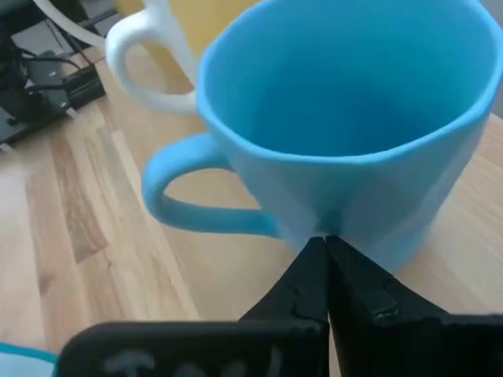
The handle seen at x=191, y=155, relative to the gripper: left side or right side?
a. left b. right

a

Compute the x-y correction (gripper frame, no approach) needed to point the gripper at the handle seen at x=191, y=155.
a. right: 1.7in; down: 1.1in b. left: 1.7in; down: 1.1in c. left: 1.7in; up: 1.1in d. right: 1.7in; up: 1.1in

c

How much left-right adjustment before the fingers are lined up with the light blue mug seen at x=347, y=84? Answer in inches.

Right: 0.5in.

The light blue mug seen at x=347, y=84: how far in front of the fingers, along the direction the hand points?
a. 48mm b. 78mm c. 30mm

a

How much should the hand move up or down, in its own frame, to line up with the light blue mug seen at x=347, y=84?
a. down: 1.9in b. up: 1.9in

b

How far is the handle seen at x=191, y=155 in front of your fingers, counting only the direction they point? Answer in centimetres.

1.1cm.

